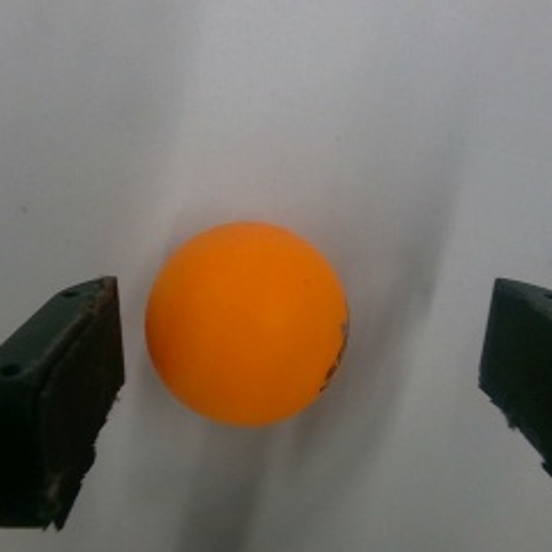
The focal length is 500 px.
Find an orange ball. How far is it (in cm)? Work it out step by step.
Location: (247, 307)
Endpoints: (146, 324), (346, 324)
Apparent size = 346 - 146 = 200 px
Real size ≈ 3.8 cm
Distance from the camera = focal length × real size / apparent size = 500 × 3.8 / 200 = 9.5 cm
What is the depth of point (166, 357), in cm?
9.3
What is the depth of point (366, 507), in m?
0.135
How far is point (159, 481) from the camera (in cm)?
13.2
